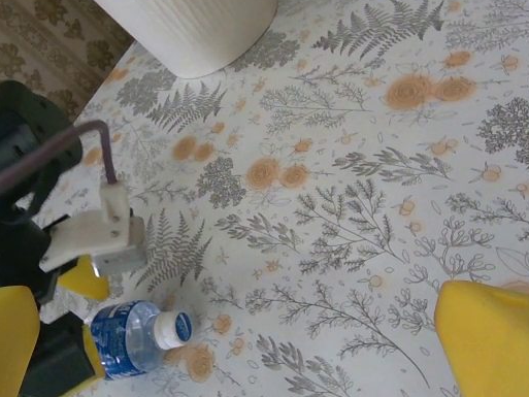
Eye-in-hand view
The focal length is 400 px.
Which direction and how far sideways to align the fingertips with the blue-labelled bottle in inches?
left 3.4

In this picture, how far from the camera is the blue-labelled bottle in inches? Just the number.
13.9

What is the separation between the fingertips and the blue label near 108,325 in inches? Just the number.
12.4

